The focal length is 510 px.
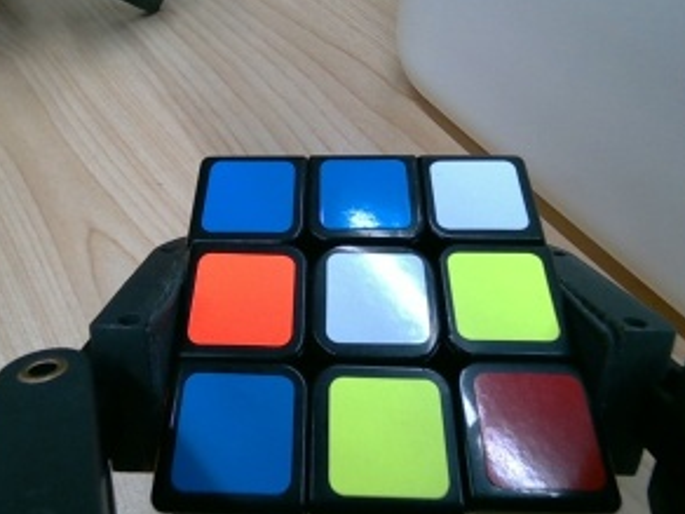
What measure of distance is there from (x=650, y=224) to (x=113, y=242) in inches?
6.19

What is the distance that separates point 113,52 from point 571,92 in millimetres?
184

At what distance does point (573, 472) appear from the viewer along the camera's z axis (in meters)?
0.064

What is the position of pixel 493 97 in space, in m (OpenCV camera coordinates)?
(0.045, -0.048, 0.155)

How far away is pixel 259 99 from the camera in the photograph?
0.203 meters

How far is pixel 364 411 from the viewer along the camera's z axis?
0.222 ft

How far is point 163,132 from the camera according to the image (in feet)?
0.627

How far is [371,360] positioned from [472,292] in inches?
0.76

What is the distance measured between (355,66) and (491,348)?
0.170m

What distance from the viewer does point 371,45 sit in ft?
0.731

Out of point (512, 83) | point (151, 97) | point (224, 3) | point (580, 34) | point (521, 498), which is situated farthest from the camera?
point (224, 3)

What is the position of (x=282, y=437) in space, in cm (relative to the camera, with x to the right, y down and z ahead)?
(-0.8, 2.4, 6.6)

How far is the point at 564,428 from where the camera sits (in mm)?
68

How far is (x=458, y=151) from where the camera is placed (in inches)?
7.52

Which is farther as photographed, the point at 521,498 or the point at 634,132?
the point at 634,132

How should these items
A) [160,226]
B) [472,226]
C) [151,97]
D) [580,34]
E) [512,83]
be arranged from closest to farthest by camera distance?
[472,226] < [580,34] < [512,83] < [160,226] < [151,97]

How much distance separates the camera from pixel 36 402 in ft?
0.192

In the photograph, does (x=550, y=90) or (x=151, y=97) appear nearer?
(x=550, y=90)

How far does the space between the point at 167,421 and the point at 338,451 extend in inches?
0.93

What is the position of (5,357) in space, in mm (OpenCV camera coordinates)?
(-98, 29, 142)

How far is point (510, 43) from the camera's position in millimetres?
139

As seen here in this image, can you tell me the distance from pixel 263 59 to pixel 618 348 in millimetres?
189

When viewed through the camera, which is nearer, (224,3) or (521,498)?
(521,498)
